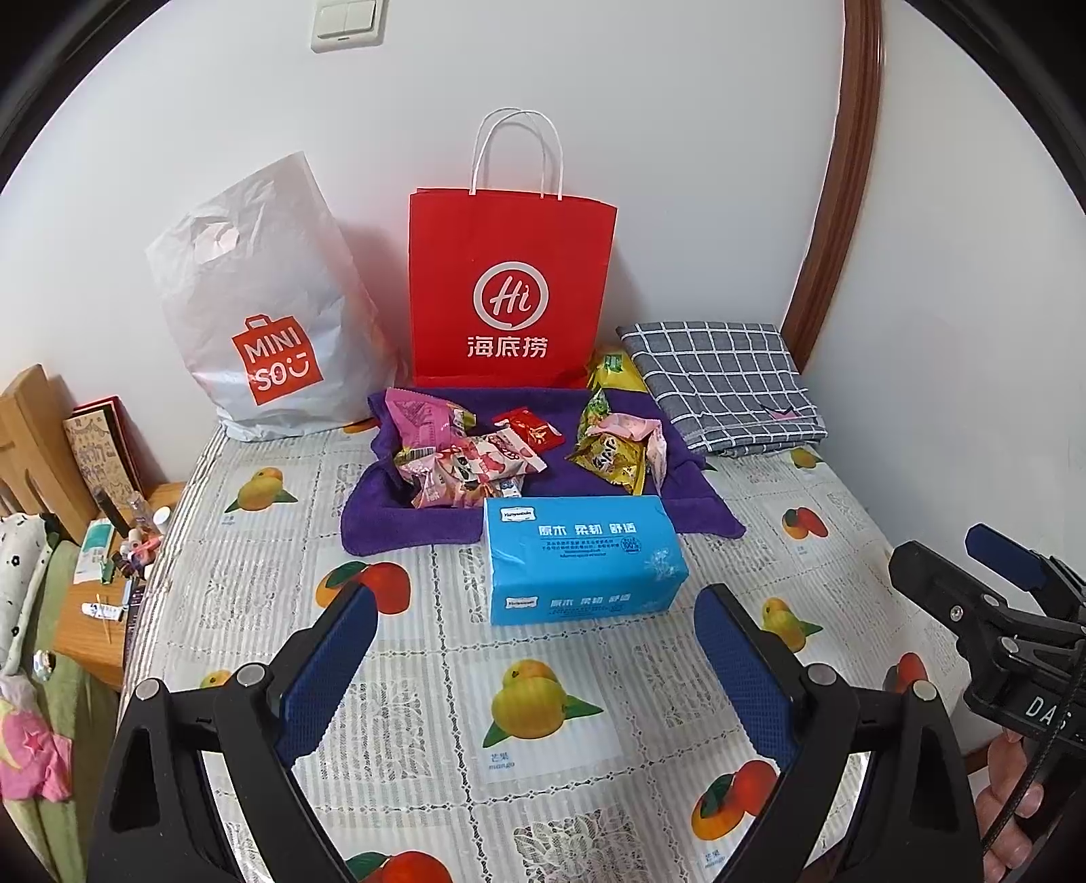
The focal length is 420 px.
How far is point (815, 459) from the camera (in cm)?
55.3
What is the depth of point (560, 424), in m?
0.518
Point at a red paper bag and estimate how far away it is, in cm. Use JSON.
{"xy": [507, 267], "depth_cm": 41.4}
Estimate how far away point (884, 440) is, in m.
0.536
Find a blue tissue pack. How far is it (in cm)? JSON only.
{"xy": [563, 556], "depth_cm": 29.9}
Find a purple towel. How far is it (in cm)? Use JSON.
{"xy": [382, 519], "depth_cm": 33.7}
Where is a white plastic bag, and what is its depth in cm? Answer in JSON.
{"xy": [265, 301], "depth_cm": 32.5}
